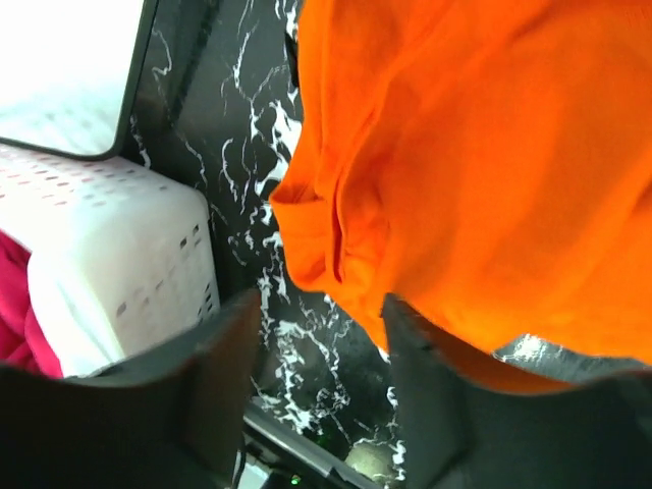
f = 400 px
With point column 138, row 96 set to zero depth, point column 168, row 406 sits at -18.1 cm.
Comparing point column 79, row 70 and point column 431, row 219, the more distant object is point column 79, row 70.
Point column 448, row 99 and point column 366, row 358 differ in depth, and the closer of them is point column 448, row 99.
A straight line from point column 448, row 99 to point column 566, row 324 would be 9.8 cm long.
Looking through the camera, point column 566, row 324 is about 15.3 cm away.
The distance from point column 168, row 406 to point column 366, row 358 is 21.0 cm.
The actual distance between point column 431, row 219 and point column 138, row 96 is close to 19.9 cm.
